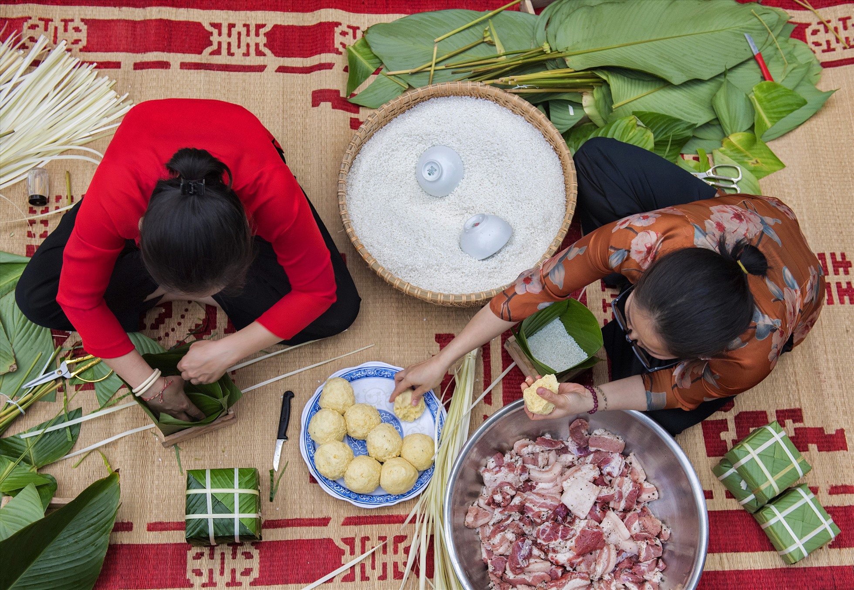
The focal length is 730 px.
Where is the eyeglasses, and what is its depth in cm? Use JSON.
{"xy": [634, 343], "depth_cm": 127.5}
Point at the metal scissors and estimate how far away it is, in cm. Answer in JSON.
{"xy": [58, 373], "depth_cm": 142.2}
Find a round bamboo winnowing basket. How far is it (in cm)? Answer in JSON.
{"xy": [408, 104], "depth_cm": 151.0}
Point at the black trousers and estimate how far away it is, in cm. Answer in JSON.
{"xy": [141, 286], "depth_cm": 135.2}
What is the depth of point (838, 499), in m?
1.48
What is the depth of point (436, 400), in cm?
142.4
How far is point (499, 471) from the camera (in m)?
1.34
